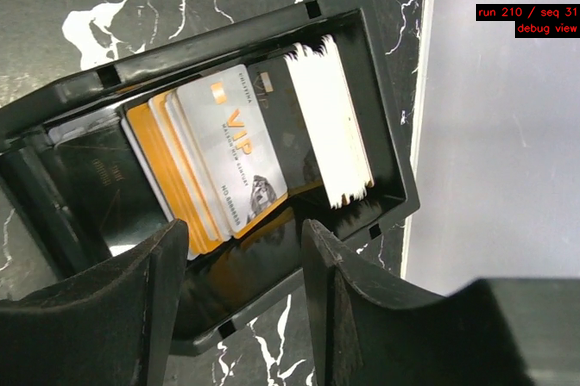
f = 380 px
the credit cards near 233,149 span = 8.5 centimetres
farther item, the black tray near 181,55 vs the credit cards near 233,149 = the credit cards
